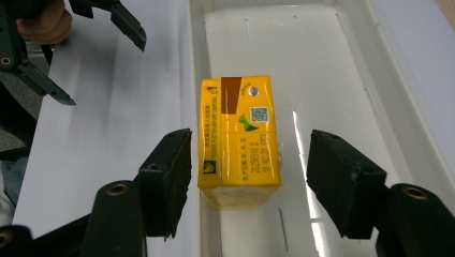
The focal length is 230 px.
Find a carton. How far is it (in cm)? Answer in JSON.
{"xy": [238, 139], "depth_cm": 12.1}
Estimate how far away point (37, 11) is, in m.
0.228
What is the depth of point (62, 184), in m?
0.221
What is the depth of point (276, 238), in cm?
20.0
